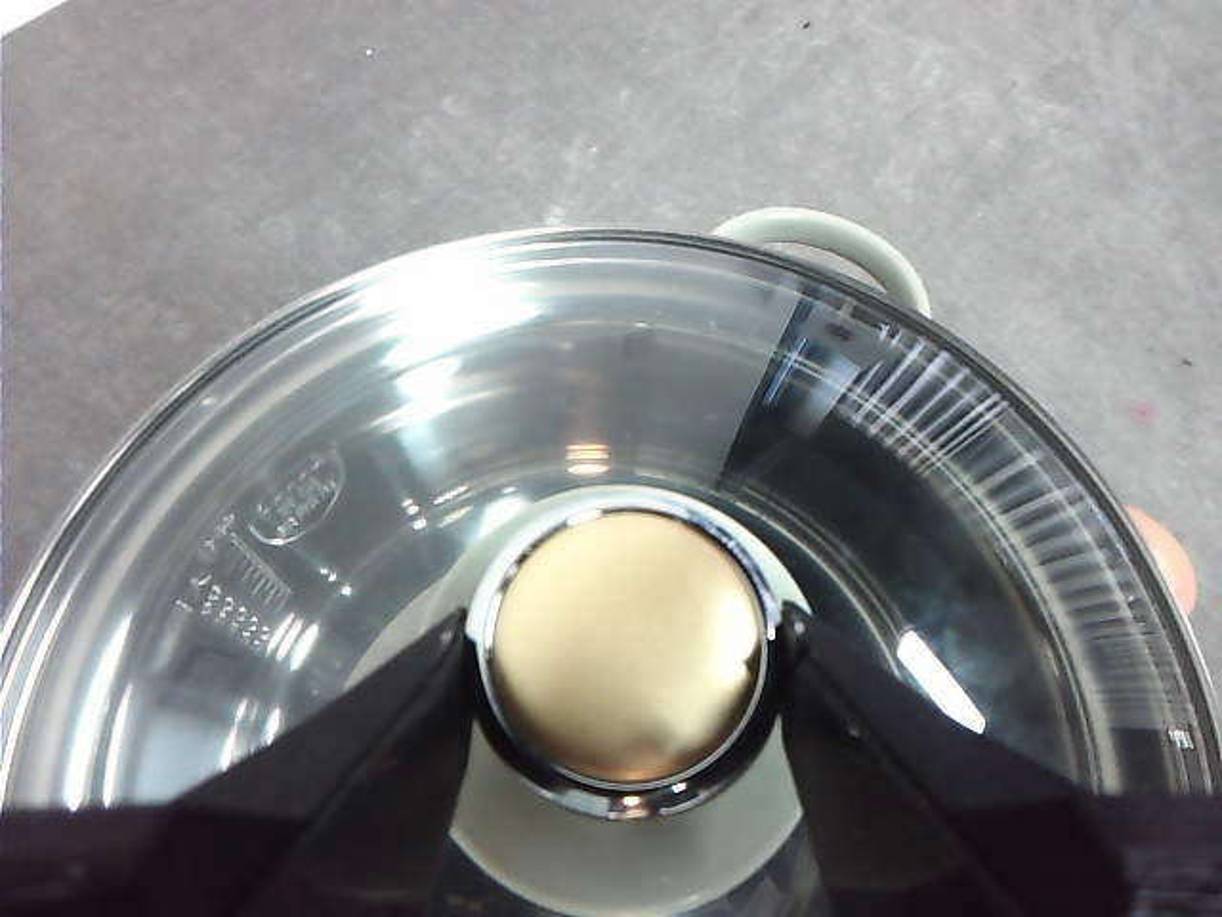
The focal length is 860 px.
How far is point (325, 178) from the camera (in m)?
0.40
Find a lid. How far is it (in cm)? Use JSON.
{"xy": [676, 402], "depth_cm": 24.3}
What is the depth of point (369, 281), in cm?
21.8
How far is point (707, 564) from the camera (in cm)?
11.6
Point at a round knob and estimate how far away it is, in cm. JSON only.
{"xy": [631, 619], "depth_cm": 11.3}
